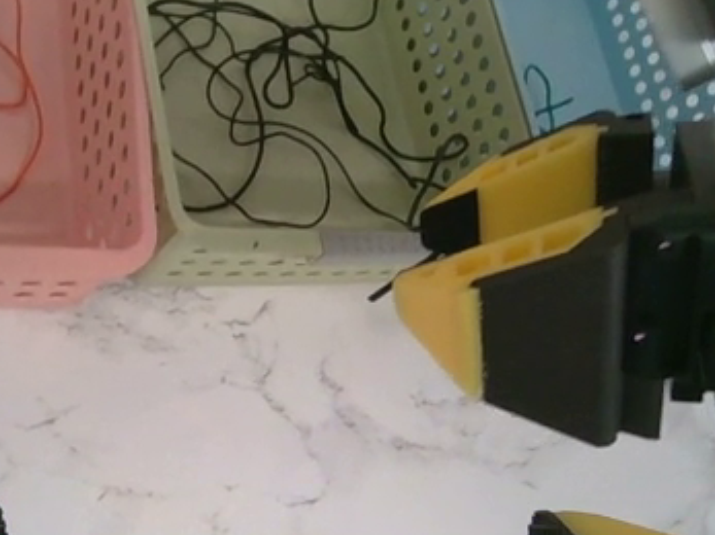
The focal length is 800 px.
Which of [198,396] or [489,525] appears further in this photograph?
[489,525]

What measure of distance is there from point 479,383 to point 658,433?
0.047m

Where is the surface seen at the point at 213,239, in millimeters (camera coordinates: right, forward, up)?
(-56, 307, 11)

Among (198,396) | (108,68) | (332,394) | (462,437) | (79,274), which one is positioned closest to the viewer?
(79,274)

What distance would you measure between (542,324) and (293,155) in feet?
0.868

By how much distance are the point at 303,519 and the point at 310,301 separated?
0.367ft

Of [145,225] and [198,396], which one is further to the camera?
[198,396]

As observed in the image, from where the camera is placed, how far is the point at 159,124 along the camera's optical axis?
12.29 inches

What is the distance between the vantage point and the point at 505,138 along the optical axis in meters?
0.448

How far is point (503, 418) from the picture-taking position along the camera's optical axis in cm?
46.3

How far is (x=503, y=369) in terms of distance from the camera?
0.707 feet

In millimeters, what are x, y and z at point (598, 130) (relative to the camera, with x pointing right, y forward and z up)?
(75, 264, 43)

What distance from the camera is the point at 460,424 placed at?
44.5 centimetres

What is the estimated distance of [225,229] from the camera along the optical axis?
12.23 inches

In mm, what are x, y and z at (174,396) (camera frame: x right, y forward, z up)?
(-85, 363, -60)

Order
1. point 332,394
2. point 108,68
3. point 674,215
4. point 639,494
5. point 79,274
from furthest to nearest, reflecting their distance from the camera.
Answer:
point 639,494, point 332,394, point 108,68, point 79,274, point 674,215

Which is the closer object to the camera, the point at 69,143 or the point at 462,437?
the point at 69,143

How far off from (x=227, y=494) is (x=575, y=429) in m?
0.194

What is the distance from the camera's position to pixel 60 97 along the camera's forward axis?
1.253 ft

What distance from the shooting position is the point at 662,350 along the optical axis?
0.682 feet

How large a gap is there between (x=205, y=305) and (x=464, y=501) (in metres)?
0.172

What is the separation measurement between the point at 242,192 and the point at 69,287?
120mm

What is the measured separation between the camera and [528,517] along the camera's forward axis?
17.58 inches
